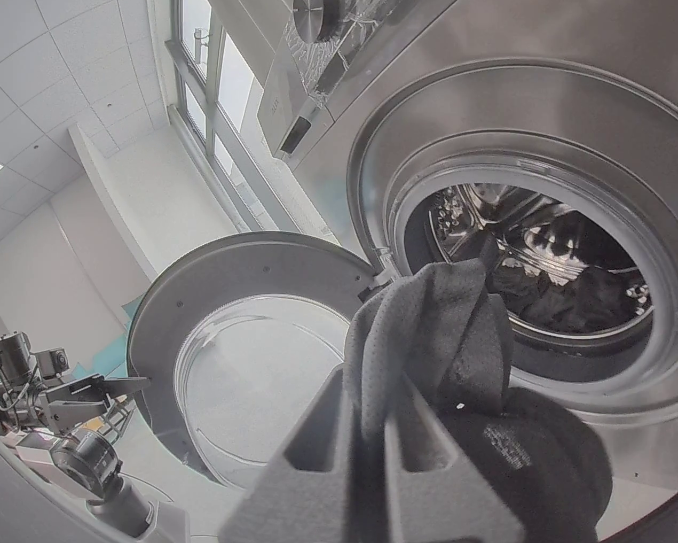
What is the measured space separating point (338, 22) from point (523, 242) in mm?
563

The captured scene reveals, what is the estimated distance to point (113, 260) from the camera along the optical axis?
322.2 cm

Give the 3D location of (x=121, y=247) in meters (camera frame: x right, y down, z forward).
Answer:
(-2.928, -0.206, 3.233)

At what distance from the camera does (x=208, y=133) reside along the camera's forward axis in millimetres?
2917

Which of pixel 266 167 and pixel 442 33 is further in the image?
pixel 266 167

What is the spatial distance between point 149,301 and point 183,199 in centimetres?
371.3

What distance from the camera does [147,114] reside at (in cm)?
290.3

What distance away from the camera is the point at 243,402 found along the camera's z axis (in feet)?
1.225

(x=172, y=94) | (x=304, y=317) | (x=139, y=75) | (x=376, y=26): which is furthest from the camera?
(x=172, y=94)

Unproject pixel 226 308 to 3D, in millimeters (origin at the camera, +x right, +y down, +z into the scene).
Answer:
(-151, 53, 368)

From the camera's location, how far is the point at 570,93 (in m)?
0.096

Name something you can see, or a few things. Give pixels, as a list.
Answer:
- garment [438,327]

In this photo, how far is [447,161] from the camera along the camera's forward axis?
7.87 inches

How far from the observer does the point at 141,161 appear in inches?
125.33

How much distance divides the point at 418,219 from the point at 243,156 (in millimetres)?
2666

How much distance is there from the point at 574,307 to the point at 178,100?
439.4 centimetres

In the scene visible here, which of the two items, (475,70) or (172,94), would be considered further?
(172,94)

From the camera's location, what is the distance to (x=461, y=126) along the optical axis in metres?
0.169
